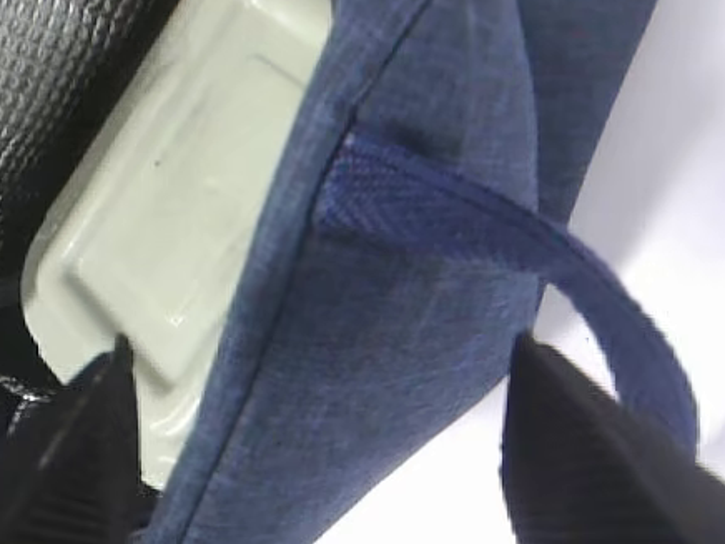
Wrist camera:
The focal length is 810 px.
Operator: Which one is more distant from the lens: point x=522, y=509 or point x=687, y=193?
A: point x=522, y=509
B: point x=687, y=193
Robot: B: point x=687, y=193
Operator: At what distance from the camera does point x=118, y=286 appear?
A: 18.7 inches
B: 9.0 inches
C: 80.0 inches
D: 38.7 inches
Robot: B: 9.0 inches
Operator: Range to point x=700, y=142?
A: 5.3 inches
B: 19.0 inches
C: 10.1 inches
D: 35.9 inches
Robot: C: 10.1 inches
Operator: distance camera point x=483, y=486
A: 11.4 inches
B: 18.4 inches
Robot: A: 11.4 inches
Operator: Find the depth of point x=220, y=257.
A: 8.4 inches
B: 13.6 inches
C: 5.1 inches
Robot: A: 8.4 inches
